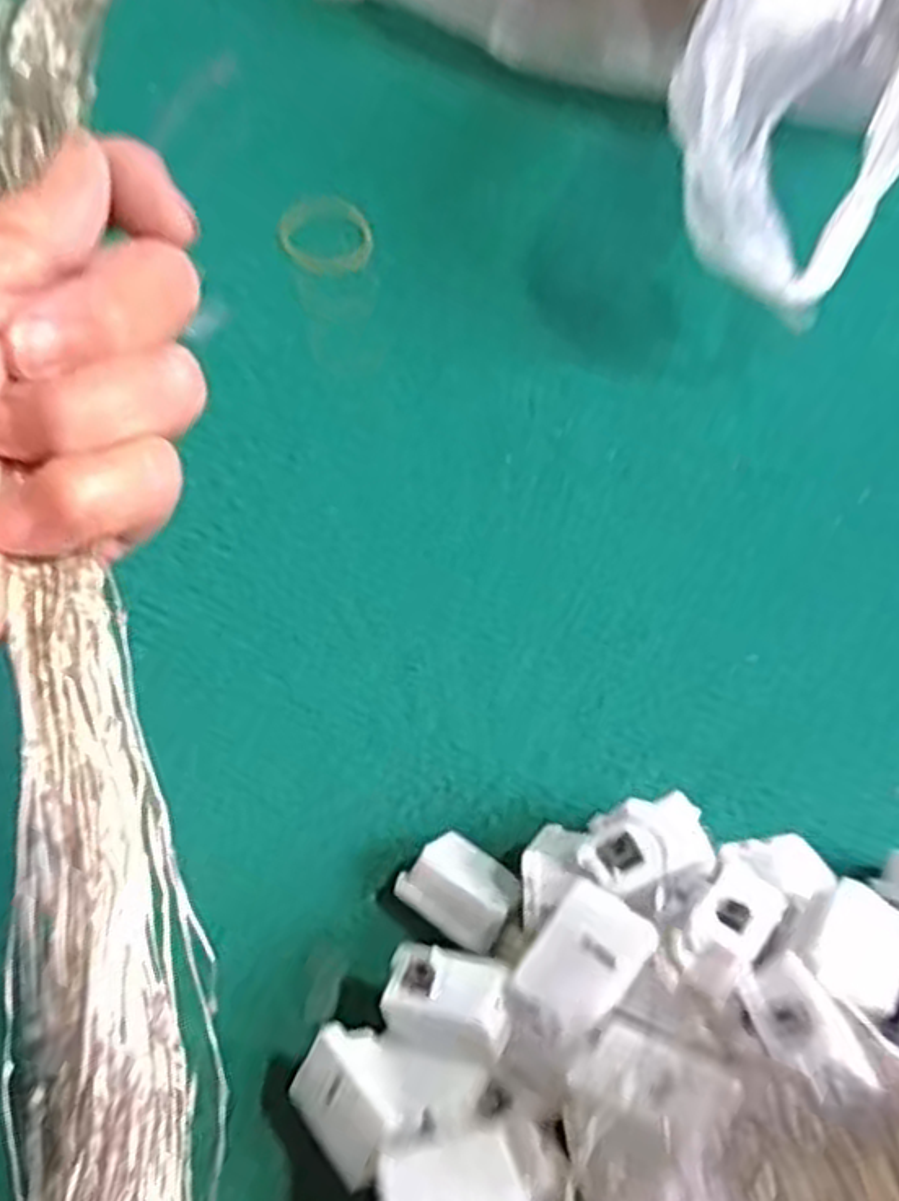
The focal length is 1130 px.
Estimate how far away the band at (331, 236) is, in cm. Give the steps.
Opposite edges: (277, 238), (374, 238)
Real span ≈ 3.3 cm
Span in pixels = 374 - 277 = 97 px
Distance from the camera = focal length × real span / span in pixels = 1130 × 3.3 / 97 = 38.4 cm
